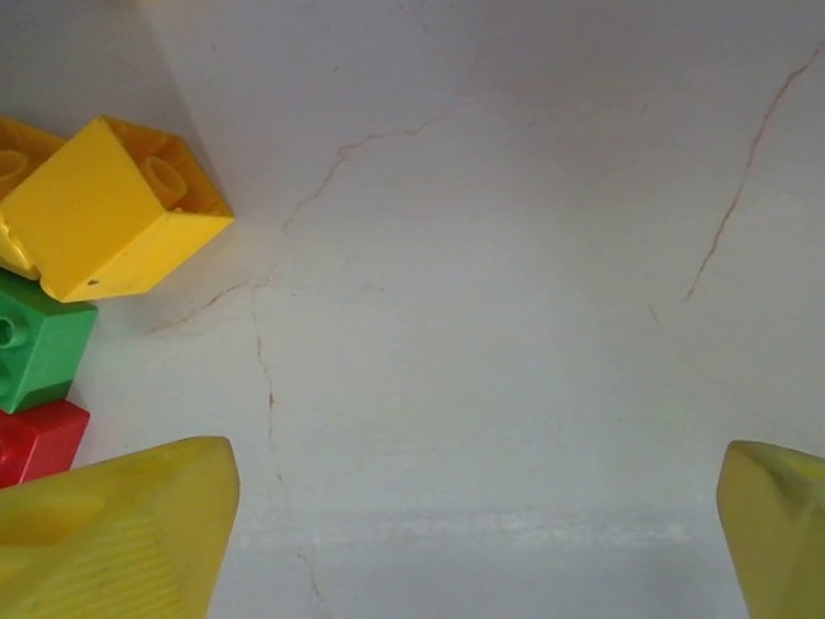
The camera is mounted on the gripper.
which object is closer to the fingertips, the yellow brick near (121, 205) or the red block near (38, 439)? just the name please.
yellow brick

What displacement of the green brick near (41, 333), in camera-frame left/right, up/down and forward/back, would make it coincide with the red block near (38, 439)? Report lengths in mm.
left: 3, then down: 31, then forward: 3

